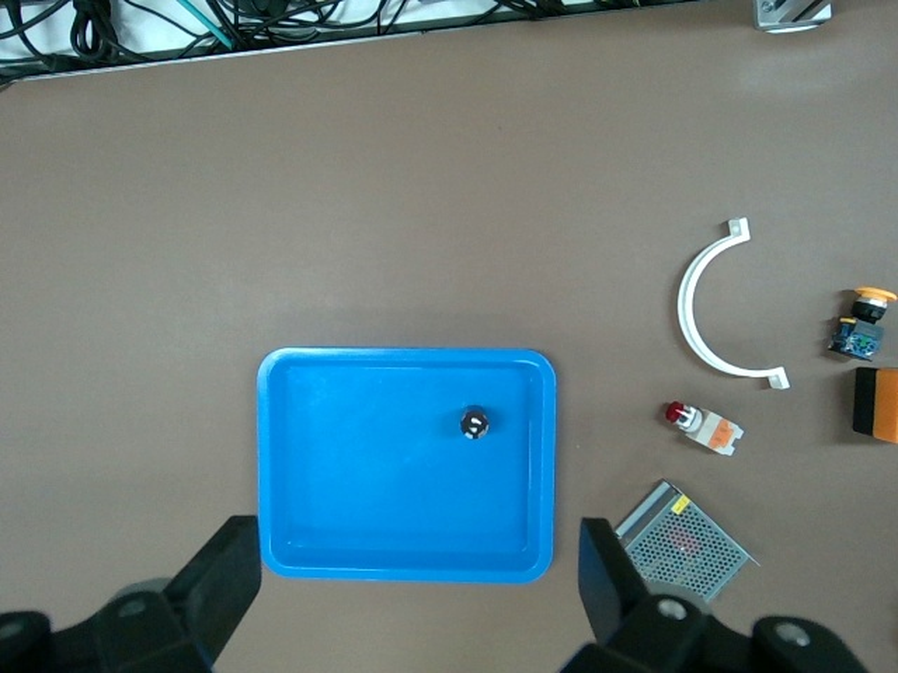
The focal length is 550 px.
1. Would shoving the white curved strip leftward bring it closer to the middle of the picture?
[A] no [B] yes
B
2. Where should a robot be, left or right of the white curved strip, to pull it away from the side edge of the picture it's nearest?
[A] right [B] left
B
